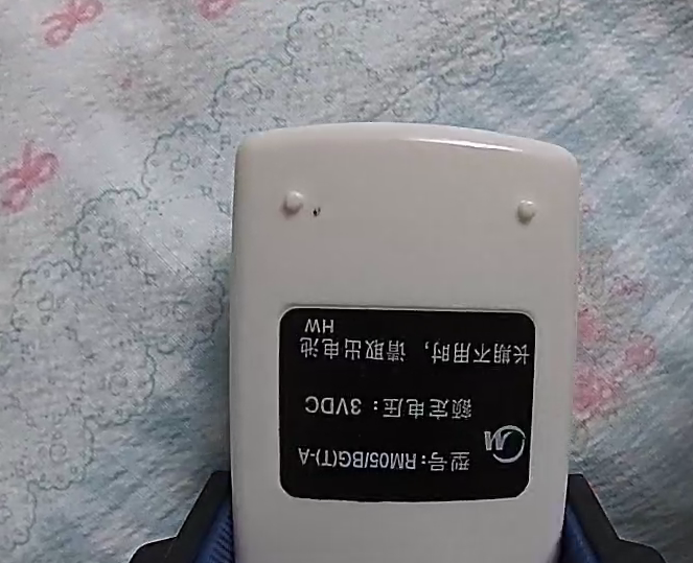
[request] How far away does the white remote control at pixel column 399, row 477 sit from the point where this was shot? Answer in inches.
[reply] 3.9 inches.
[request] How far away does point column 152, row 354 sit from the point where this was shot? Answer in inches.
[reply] 4.8 inches.
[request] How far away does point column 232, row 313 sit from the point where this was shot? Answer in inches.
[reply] 3.9 inches.
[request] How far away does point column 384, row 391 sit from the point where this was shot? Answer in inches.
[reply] 3.8 inches.
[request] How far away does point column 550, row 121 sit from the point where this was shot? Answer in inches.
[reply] 5.2 inches.
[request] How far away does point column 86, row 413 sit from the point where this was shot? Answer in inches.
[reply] 4.8 inches.
